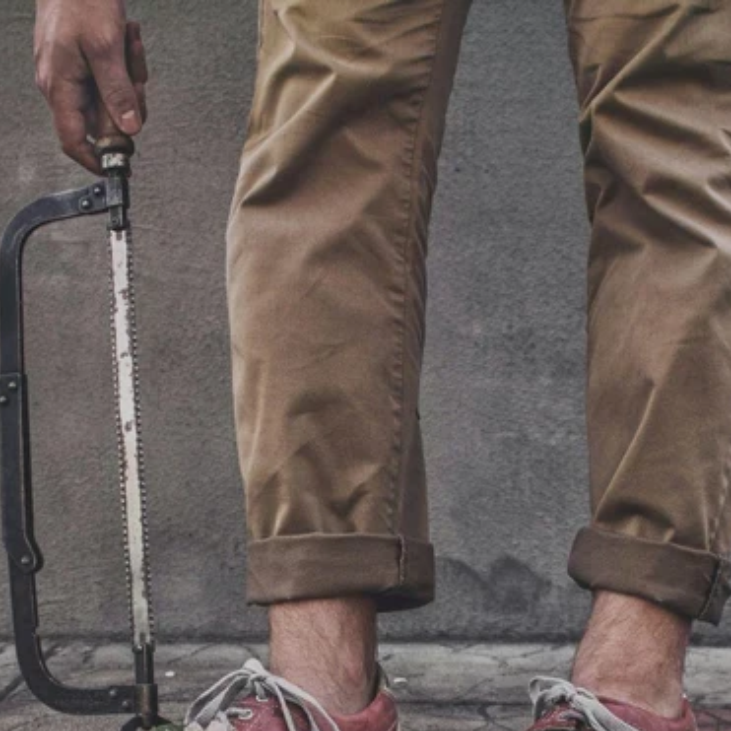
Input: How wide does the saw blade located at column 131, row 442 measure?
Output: 1.5 cm
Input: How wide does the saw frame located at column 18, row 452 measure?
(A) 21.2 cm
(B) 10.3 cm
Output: (B)
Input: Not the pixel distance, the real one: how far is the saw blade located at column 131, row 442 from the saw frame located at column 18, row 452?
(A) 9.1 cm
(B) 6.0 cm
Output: (A)
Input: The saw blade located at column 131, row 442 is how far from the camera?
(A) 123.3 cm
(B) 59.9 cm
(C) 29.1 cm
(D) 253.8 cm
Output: (A)
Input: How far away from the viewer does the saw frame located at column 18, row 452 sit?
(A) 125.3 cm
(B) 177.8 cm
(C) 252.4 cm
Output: (A)
